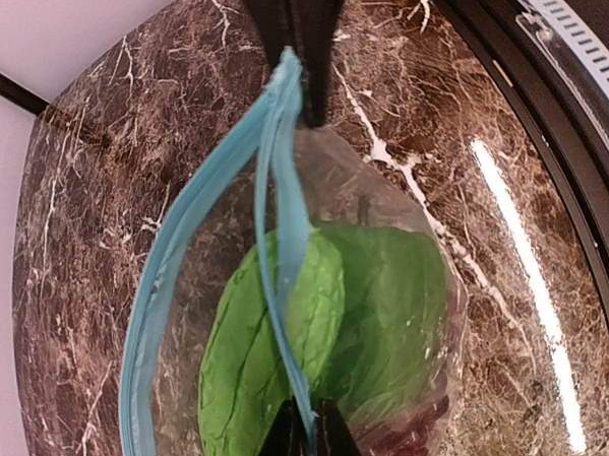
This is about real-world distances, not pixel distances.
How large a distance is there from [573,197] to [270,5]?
0.762 ft

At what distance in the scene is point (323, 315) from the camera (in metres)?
0.104

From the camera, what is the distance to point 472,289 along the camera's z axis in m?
0.208

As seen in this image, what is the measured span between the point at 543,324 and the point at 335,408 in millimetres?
179

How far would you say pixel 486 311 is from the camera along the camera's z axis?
201mm

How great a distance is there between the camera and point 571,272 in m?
0.184

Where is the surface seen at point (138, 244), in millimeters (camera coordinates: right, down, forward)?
(-169, 17, 328)

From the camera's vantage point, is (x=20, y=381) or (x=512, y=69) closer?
(x=512, y=69)

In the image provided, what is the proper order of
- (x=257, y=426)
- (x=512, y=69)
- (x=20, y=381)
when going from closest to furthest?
(x=257, y=426) < (x=512, y=69) < (x=20, y=381)

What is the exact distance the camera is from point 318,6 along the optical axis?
78mm

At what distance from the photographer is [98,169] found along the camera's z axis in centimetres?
39.5

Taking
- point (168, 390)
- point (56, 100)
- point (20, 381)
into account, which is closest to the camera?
point (168, 390)

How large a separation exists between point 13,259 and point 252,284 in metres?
0.599

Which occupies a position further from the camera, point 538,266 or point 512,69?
point 512,69

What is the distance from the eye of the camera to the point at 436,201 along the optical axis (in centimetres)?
23.2

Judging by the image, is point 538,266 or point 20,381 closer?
point 538,266

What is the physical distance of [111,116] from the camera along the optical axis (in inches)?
16.45

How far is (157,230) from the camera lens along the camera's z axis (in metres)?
0.323

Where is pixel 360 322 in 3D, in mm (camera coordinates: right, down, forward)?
(19, 32, 115)

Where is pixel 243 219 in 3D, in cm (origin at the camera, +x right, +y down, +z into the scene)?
(-5.0, -0.7, 28.6)

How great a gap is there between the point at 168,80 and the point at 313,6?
0.375m

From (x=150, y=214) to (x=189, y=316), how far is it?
0.384 ft

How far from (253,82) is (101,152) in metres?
0.236
